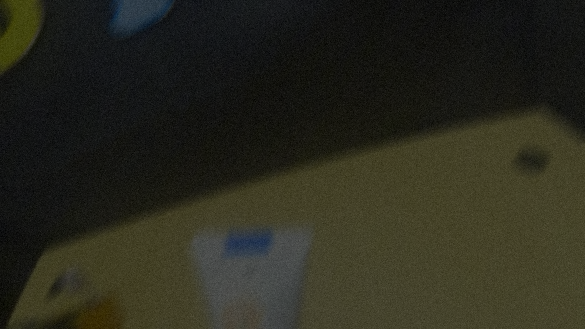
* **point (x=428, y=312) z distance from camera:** 300 millimetres
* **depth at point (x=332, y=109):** 553 millimetres
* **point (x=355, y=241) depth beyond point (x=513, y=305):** 144 millimetres
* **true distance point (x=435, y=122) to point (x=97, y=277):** 645 millimetres
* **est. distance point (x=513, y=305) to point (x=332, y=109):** 396 millimetres
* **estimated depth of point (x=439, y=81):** 520 millimetres
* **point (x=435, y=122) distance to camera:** 568 millimetres
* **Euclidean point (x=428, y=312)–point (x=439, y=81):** 390 millimetres
